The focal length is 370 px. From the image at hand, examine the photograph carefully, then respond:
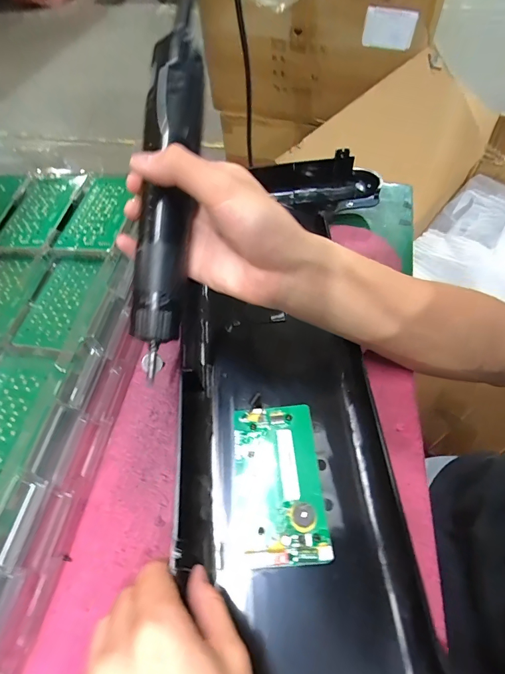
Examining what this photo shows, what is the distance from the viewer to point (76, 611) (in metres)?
0.241

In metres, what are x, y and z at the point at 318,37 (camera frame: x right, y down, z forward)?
(0.142, -0.641, 0.800)

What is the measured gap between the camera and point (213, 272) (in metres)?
0.254

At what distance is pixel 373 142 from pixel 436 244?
0.586 meters

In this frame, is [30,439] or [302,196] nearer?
[30,439]

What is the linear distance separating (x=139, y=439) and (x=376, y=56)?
0.906 metres

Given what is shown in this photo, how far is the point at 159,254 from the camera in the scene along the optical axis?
9.52 inches

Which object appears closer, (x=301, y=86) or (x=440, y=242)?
(x=440, y=242)

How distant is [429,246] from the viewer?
2.363ft

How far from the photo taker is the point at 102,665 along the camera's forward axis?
160 mm

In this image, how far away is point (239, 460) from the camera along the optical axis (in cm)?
27.7

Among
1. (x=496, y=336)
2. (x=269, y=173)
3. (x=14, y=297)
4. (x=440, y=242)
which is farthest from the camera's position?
(x=440, y=242)

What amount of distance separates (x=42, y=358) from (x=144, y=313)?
0.386 ft

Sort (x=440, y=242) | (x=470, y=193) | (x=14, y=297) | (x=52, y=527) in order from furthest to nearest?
(x=470, y=193), (x=440, y=242), (x=14, y=297), (x=52, y=527)

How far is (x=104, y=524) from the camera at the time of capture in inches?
10.55

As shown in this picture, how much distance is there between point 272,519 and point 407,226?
0.327 metres

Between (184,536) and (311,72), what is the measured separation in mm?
1018

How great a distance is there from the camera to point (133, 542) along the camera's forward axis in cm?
25.9

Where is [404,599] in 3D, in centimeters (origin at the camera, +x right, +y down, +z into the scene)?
(9.3, 16.0, 22.8)

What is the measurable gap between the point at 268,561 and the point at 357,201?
0.348 m

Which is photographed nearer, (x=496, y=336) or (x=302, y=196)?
(x=496, y=336)

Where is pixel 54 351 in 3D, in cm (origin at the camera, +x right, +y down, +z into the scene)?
(-16.0, 1.2, 30.3)

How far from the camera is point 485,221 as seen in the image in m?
0.820
